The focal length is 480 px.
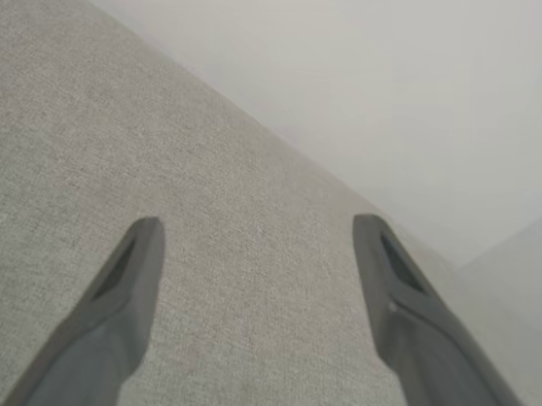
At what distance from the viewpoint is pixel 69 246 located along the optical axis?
21.7 centimetres

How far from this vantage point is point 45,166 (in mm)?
236

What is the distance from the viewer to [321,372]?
0.912 ft

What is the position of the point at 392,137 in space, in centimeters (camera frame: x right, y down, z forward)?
(17.4, -9.4, 67.9)

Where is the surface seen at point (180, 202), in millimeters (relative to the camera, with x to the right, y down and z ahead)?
(-54, 0, 285)

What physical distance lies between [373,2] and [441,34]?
9.9 centimetres

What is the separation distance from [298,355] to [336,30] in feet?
1.41

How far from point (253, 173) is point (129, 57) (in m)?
0.13

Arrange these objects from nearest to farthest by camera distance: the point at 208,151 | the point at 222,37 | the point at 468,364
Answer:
the point at 468,364, the point at 208,151, the point at 222,37

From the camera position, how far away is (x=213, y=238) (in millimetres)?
284

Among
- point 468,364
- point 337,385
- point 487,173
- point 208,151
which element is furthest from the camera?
point 487,173

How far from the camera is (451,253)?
32.91 inches

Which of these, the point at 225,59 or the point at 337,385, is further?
the point at 225,59

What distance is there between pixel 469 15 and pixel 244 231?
44.3cm

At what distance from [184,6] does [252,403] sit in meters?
0.47

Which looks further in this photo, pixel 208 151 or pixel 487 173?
pixel 487 173

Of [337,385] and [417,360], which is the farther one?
[337,385]

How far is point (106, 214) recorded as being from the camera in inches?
9.56

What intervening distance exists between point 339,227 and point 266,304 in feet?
0.49

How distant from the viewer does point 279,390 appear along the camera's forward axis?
0.822 feet

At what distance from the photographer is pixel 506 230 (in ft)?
2.64

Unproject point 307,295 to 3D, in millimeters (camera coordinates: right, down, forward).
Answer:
(24, 60, 313)

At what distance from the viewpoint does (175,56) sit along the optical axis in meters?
0.59
